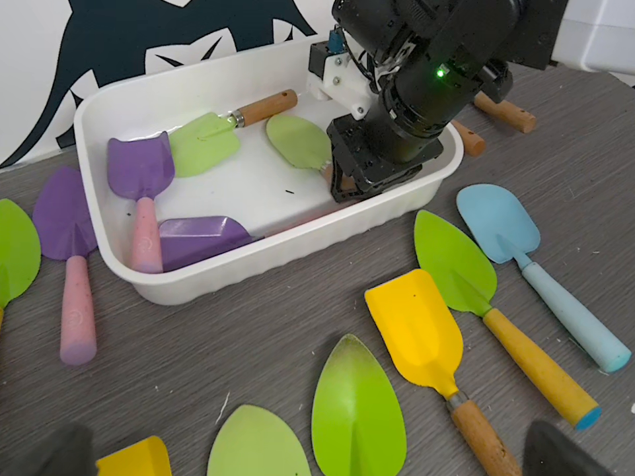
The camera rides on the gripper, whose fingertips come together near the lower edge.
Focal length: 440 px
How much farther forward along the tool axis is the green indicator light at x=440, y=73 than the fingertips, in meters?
0.245 m in the pointing direction.

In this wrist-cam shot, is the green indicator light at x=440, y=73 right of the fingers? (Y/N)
Y

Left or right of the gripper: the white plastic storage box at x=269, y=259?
Easy: left.

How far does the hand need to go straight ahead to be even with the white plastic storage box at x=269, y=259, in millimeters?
Close to 256 mm.

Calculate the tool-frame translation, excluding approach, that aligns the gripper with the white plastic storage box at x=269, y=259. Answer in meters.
Shift 0.024 m left and 0.126 m down.

